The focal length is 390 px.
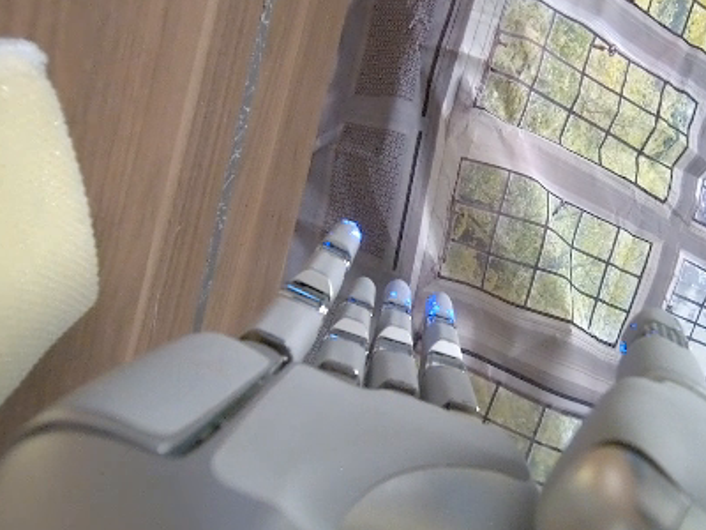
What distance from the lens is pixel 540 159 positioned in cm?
52.4

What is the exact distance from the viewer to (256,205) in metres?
0.43

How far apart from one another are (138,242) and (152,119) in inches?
2.47

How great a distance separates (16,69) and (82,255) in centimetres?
6.3

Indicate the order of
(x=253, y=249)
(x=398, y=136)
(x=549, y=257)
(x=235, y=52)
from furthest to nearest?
(x=398, y=136) > (x=549, y=257) > (x=253, y=249) > (x=235, y=52)

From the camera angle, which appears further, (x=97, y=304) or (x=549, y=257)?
(x=549, y=257)

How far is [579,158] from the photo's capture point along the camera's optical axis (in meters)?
0.53

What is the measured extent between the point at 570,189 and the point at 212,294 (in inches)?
18.94

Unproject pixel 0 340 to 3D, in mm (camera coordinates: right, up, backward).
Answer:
(-116, -25, -161)

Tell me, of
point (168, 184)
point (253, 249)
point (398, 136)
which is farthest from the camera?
point (398, 136)

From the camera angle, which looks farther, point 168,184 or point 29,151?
point 168,184

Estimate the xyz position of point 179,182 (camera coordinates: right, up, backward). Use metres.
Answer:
(-0.105, 0.046, -0.282)

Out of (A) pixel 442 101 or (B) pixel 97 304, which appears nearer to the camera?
(B) pixel 97 304

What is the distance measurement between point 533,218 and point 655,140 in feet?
0.82

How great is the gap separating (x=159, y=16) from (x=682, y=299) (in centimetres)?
72.2

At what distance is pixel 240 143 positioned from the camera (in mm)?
360

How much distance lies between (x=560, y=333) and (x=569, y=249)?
116mm

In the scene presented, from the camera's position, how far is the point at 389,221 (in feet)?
1.89

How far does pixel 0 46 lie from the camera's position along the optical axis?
15.0 cm

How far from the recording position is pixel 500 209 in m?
0.52

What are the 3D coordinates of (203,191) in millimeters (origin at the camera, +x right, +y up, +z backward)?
(-101, 47, -314)

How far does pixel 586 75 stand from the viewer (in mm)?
530

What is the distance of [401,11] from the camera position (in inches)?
22.41
